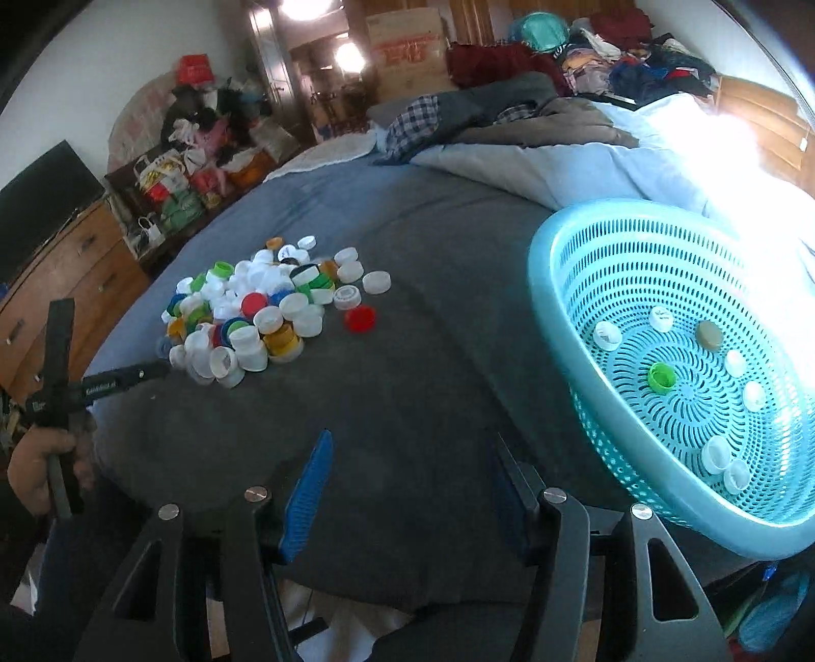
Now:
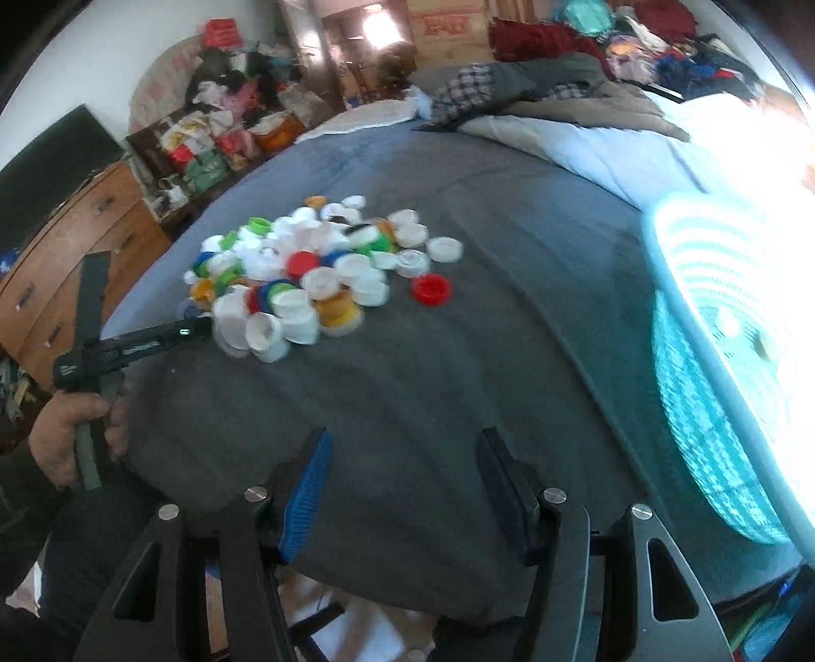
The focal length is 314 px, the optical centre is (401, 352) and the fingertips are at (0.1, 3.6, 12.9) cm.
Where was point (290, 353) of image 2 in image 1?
[243, 379]
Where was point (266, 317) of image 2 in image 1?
[225, 350]
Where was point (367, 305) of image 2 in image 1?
[305, 336]
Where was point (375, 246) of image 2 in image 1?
[315, 284]
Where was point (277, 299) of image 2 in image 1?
[233, 334]
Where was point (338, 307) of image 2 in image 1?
[283, 339]
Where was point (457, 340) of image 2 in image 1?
[381, 361]
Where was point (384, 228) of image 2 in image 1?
[325, 267]
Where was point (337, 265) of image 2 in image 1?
[281, 304]
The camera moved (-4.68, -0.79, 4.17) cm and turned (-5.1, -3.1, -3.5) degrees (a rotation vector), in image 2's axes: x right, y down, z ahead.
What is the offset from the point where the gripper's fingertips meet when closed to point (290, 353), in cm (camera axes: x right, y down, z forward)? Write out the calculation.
In image 1: (243, 379)
Lens distortion: too large to triangulate
Estimated depth ≈ 24.9 cm
Right of the camera ≈ -9.3 cm
Down from the camera ≈ 0.1 cm
Offset = (right, down, depth) - fingertips = (-9.3, 0.1, 24.9) - (0.1, 3.6, 12.9) = (-9.4, -3.5, 12.0) cm
Between the fingers? no
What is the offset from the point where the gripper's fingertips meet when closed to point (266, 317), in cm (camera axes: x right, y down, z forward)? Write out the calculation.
In image 1: (225, 350)
Lens distortion: too large to triangulate
Estimated depth ≈ 23.3 cm
Right of the camera ≈ -10.8 cm
Down from the camera ≈ -2.8 cm
Offset = (right, down, depth) - fingertips = (-10.8, -2.8, 23.3) - (0.1, 3.6, 12.9) = (-10.9, -6.4, 10.4) cm
Between the fingers? no
